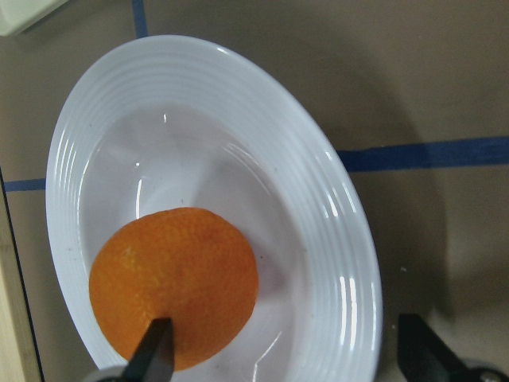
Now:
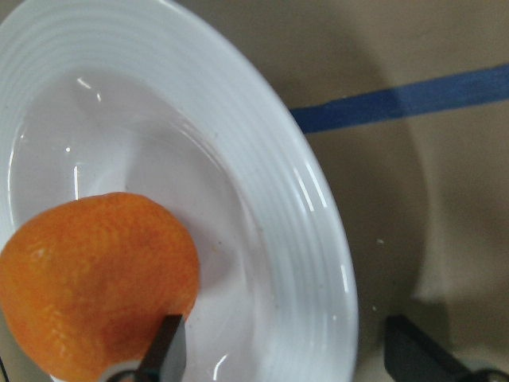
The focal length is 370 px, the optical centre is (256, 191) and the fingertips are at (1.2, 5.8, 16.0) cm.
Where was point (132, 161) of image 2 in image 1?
[190, 180]
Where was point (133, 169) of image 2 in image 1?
[190, 187]
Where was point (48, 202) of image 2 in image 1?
[111, 207]
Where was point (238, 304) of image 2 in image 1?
[279, 311]
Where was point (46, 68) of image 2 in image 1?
[130, 98]
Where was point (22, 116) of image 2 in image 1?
[102, 134]
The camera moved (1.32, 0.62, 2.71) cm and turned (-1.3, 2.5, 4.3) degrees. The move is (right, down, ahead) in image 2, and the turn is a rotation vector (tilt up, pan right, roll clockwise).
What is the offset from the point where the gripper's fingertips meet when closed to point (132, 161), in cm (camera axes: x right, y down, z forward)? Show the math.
Same point in image 1: (190, 180)
Lens distortion: small
Without the rotation = (190, 180) rotated by (1.3, -2.5, -4.3) degrees = (172, 177)
Disparity in x = 172 - 132 = 40 px
Pixels from centre = 172 - 256 = -84 px
Depth = (focal length × move right - pixels from centre × move ahead) / disparity = (370 × 1.32 - (-84) × 2.71) / 40 = (488.4 - (-227.64)) / 40 = 716.04 / 40 = 17.9 cm
Right of the camera = (x - centre x) × depth / focal length = (132 - 256) × 17.9 / 370 = -6.0 cm
Down from the camera = (y - centre y) × depth / focal length = (161 - 191) × 17.9 / 370 = -1.5 cm
From the fingertips = (right, down, depth) - fingertips = (-6.0, -1.5, 17.9) - (1.2, 5.8, 16.0) = (-7.2, -7.3, 1.9) cm
Would the fingertips close on that exact spot? no
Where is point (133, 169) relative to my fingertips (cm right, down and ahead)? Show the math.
Same point in image 1: (190, 187)
Lens distortion: small
Without the rotation = (190, 187) rotated by (1.3, -2.5, -4.3) degrees = (173, 184)
Disparity in x = 173 - 133 = 40 px
Pixels from centre = 173 - 256 = -83 px
Depth = (focal length × move right - pixels from centre × move ahead) / disparity = (370 × 1.32 - (-83) × 2.71) / 40 = (488.4 - (-224.93)) / 40 = 713.33 / 40 = 17.8 cm
Right of the camera = (x - centre x) × depth / focal length = (133 - 256) × 17.8 / 370 = -5.9 cm
Down from the camera = (y - centre y) × depth / focal length = (169 - 191) × 17.8 / 370 = -1.1 cm
From the fingertips = (right, down, depth) - fingertips = (-5.9, -1.1, 17.8) - (1.2, 5.8, 16.0) = (-7.1, -6.9, 1.8) cm
Would the fingertips close on that exact spot? no
